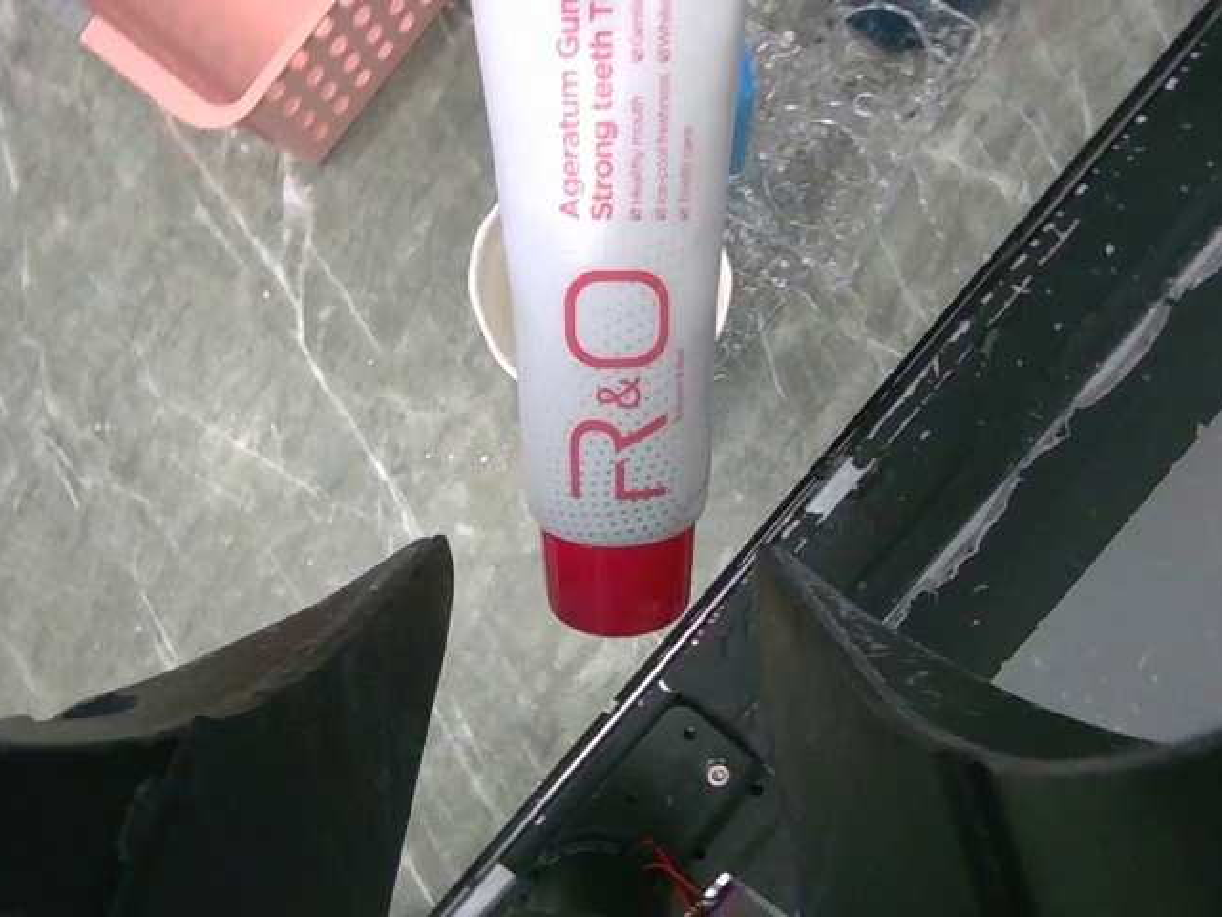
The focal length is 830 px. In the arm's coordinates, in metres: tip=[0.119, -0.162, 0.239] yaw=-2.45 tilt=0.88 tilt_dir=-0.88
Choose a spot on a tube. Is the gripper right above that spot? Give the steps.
Tube: at (606, 75)
Spot straight below the gripper: (602, 560)
Error right in the image ~ 0.002 m
Error up in the image ~ 0.067 m
Image right, in the arm's axes = (cos(yaw), sin(yaw)) = (cos(-2.45), sin(-2.45)) = (-0.770, -0.638)
Image up, in the arm's axes = (-sin(yaw), cos(yaw)) = (0.638, -0.770)
Move = error right * image right + error up * image up = 0.002 * (-0.770, -0.638) + 0.067 * (0.638, -0.770) = (0.041, -0.053) m
Target = tip + move = (0.119, -0.162) + (0.041, -0.053) = (0.160, -0.215) m
Length of the move = sqrt(0.041**2 + (-0.053)**2) = 0.067 m
Lined up (within 0.02 m)? 0.067 >= 0.02, so no
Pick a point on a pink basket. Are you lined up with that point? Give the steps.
Pink basket: at (331, 48)
Spot straight below the gripper: (602, 560)
Error right in the image ~ -0.112 m
Error up in the image ~ 0.175 m
Image right, in the arm's axes = (cos(yaw), sin(yaw)) = (cos(-2.45), sin(-2.45)) = (-0.770, -0.638)
Image up, in the arm's axes = (-sin(yaw), cos(yaw)) = (0.638, -0.770)
Move = error right * image right + error up * image up = -0.112 * (-0.770, -0.638) + 0.175 * (0.638, -0.770) = (0.198, -0.063) m
Target = tip + move = (0.119, -0.162) + (0.198, -0.063) = (0.317, -0.225) m
Length of the move = sqrt(0.198**2 + (-0.063)**2) = 0.208 m
Lined up (within 0.02 m)? 0.208 >= 0.02, so no
